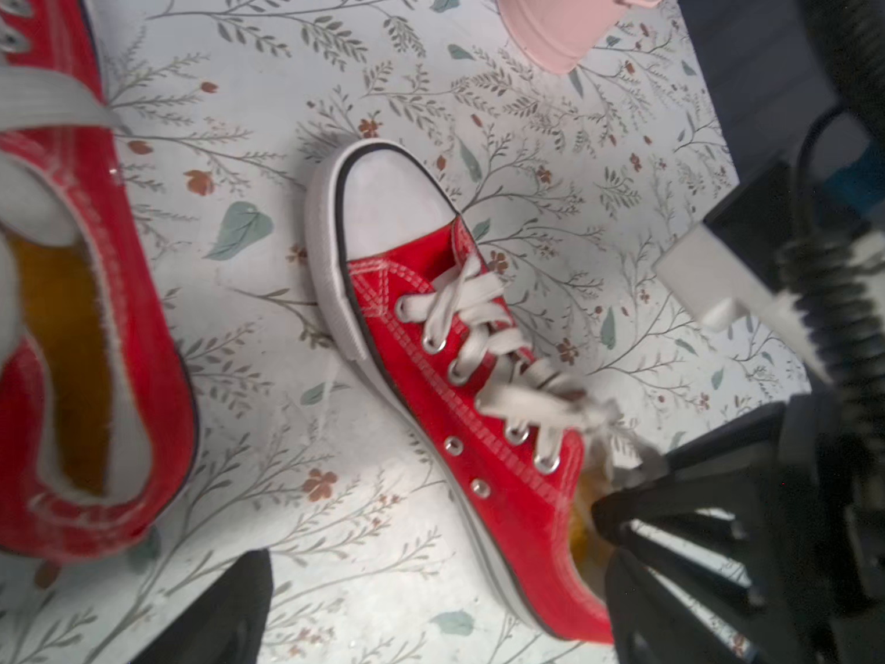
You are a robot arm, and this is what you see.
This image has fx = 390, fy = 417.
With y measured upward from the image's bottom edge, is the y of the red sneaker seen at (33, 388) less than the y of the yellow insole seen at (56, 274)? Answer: Yes.
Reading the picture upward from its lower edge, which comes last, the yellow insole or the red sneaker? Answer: The yellow insole.
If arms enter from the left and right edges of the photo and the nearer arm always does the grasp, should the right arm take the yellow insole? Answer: No.
